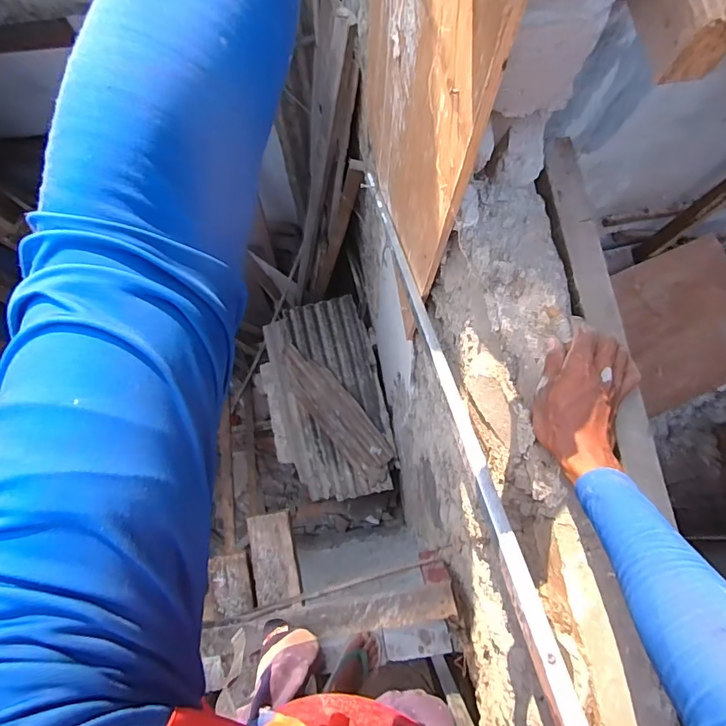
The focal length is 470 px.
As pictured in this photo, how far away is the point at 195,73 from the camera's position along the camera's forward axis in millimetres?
185

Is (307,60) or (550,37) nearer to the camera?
(550,37)

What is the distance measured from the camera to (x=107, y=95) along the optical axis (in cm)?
17.1

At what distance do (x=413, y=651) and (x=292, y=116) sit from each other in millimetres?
2303

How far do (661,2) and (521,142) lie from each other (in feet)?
0.584

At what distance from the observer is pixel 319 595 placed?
1.096m

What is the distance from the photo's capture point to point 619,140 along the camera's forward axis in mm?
1203

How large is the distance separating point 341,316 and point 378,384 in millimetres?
452

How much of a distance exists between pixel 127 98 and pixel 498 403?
467 millimetres

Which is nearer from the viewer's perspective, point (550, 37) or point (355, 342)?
point (550, 37)

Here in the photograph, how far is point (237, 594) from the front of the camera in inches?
51.71

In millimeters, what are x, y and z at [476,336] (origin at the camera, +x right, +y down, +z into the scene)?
(142, -33, 589)

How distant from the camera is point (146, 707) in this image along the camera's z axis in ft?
0.538

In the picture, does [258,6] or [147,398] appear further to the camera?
[258,6]

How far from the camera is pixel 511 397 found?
1.700ft

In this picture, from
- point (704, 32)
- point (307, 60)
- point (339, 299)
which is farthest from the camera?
point (339, 299)

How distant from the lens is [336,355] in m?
2.670

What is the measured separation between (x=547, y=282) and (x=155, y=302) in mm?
471

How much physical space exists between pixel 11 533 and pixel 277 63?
223mm

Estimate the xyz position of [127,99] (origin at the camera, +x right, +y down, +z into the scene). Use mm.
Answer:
(-86, -96, 173)

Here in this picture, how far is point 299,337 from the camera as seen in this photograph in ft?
8.923

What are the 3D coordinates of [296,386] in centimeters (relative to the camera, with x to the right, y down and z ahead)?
(-37.2, 13.1, 265.9)

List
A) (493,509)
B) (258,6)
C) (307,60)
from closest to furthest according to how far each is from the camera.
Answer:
1. (258,6)
2. (493,509)
3. (307,60)
